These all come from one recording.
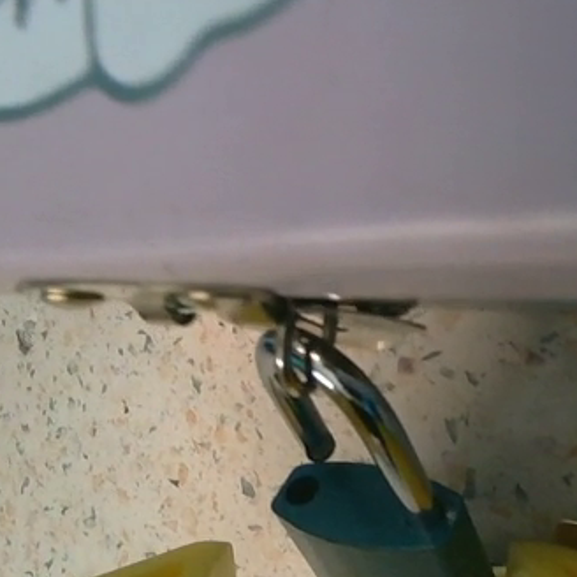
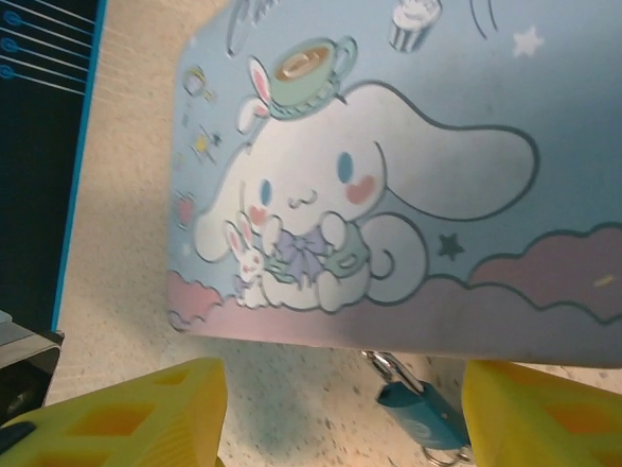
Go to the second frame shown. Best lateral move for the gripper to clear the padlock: left.
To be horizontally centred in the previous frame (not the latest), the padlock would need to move left.
